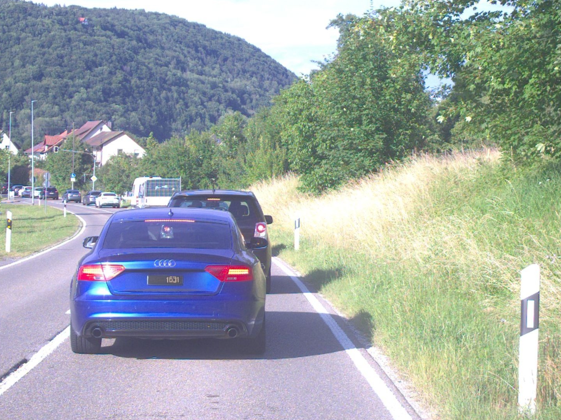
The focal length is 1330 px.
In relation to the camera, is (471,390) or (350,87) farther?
(350,87)

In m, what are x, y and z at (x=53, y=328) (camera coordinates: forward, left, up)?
(14.89, 2.54, -1.33)

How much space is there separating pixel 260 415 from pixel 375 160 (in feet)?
155

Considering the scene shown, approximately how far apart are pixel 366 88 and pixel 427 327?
43034 millimetres

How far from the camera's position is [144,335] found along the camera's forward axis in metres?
11.5

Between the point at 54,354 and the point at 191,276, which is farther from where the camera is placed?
the point at 54,354

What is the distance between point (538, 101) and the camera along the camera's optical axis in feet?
84.7

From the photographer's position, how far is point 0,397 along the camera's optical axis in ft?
32.5

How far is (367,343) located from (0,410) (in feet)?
17.9

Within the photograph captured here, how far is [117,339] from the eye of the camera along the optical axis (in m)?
11.6

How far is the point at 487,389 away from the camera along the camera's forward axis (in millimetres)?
9759

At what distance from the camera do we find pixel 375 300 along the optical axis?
16742mm

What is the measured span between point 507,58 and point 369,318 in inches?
418

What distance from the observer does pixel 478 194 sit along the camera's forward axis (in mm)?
34798

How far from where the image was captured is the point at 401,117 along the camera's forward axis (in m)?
56.1

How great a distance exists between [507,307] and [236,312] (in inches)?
186

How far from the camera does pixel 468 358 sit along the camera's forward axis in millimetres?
10805

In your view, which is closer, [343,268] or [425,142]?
[343,268]

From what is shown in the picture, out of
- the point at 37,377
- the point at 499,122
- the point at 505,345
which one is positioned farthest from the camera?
the point at 499,122

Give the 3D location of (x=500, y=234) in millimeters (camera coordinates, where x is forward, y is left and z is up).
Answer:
(22304, -3686, -405)

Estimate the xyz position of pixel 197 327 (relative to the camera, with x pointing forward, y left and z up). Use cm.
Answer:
(1149, 72, -101)

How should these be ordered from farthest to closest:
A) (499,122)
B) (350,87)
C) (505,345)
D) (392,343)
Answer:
(350,87) → (499,122) → (392,343) → (505,345)

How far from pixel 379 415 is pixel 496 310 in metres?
5.96
